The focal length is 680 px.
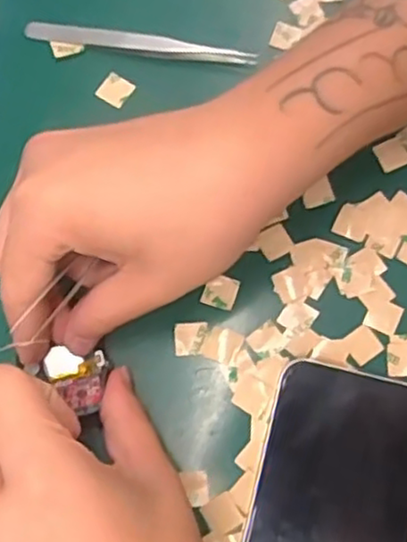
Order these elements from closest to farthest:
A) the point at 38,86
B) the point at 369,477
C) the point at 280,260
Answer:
the point at 369,477
the point at 280,260
the point at 38,86

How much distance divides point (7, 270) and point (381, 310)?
0.168 m

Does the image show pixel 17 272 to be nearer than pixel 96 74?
Yes

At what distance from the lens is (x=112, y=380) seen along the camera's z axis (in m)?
0.300

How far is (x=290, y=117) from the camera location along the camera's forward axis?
0.257 metres

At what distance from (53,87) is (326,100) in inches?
6.31

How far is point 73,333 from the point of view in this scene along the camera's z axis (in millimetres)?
298

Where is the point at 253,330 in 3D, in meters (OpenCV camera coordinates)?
(0.024, 0.028, 0.318)

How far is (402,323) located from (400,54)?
0.122m

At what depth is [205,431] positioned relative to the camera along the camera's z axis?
1.009ft

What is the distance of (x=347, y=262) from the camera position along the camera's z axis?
324 mm

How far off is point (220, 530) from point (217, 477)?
0.022m

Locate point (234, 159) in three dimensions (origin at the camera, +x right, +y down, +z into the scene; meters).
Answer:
(0.012, -0.041, 0.254)

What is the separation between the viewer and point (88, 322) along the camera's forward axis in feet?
0.953

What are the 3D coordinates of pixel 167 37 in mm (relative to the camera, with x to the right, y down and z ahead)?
(-18, -119, 354)

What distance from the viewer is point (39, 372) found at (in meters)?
0.309

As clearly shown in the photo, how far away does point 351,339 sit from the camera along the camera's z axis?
0.315 m

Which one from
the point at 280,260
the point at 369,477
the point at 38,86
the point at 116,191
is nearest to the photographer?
the point at 116,191

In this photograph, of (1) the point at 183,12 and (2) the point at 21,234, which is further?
(1) the point at 183,12

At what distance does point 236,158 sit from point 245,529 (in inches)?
6.16

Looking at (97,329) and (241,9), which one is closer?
(97,329)

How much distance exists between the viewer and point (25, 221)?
0.822 ft

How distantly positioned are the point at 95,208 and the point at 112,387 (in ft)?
0.292
